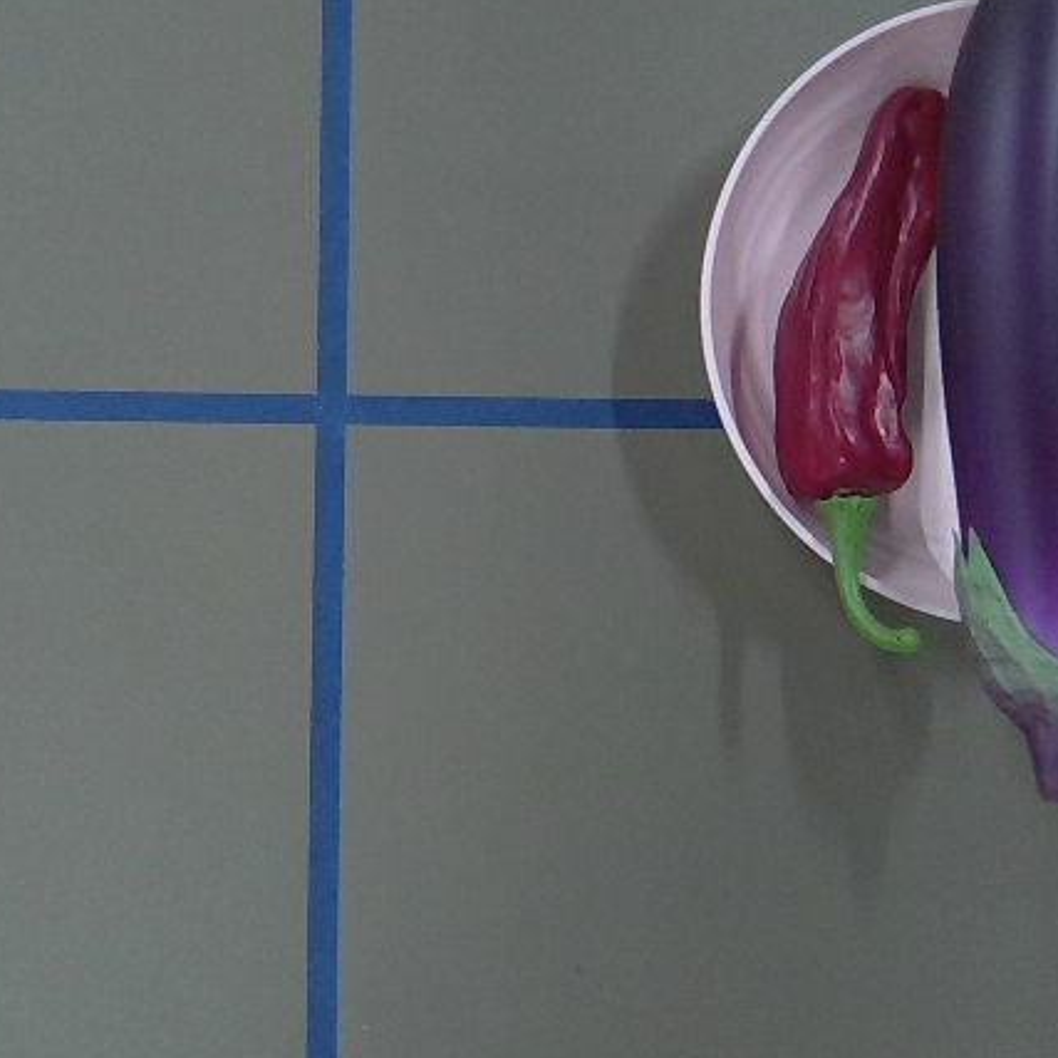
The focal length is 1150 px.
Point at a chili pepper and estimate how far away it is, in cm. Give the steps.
Location: (856, 306)
Edge pixels: (839, 585), (865, 132)
Span in the image = √((865 − 839)² + (585 − 132)²) = 454 px
Physical span ≈ 14.5 cm
Depth = focal length × physical span ÷ span in the image = 1150 × 14.5 ÷ 454 = 36.7 cm
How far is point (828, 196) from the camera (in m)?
0.380
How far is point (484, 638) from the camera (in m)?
0.383
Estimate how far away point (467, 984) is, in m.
0.379
